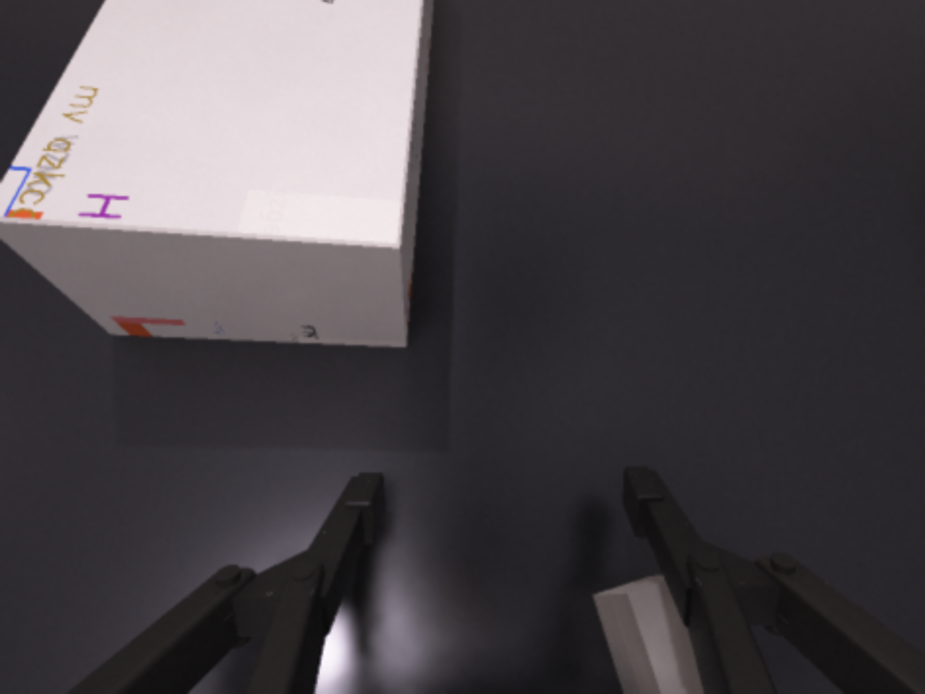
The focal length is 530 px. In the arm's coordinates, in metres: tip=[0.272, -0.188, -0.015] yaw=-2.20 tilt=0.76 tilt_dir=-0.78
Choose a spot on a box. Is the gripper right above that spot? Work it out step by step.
Box: pixel (238, 146)
Where the gripper would land if it went straight down: (497, 497)
Error right in the picture ≈ -0.073 m
Error up in the picture ≈ 0.076 m
Picture right, in the arm's axes = (cos(yaw), sin(yaw)) = (cos(-2.20), sin(-2.20)) = (-0.589, -0.808)
Picture up, in the arm's axes = (-sin(yaw), cos(yaw)) = (0.808, -0.589)
Move = error right × picture right + error up × picture up = -0.073 × (-0.589, -0.808) + 0.076 × (0.808, -0.589) = (0.104, 0.014) m
Goal = tip + move = (0.272, -0.188) + (0.104, 0.014) = (0.376, -0.174) m
Length of the move = √(0.104² + 0.014²) = 0.105 m
Lined up (within 0.02 m)? 0.105 ≥ 0.02, so no
